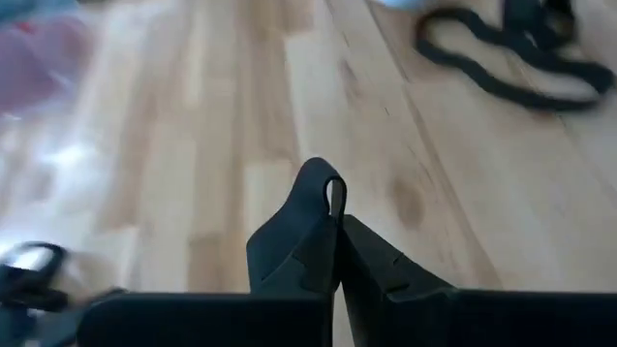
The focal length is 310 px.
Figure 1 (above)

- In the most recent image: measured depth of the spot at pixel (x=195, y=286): 20.2 centimetres
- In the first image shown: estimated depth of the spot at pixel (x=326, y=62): 28.3 centimetres
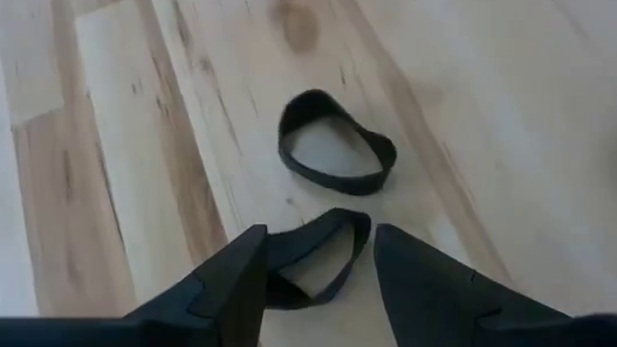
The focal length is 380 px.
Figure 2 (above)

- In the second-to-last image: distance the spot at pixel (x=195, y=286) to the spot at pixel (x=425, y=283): 17.9 centimetres
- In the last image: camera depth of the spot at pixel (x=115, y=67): 18.7 centimetres
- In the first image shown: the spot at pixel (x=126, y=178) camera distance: 26.1 centimetres
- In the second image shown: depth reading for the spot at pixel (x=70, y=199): 16.9 centimetres
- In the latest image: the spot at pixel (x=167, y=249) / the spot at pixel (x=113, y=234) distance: 2.6 centimetres
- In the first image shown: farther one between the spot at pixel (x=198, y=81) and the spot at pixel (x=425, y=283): The spot at pixel (x=198, y=81)
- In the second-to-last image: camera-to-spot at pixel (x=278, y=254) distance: 11.0 centimetres
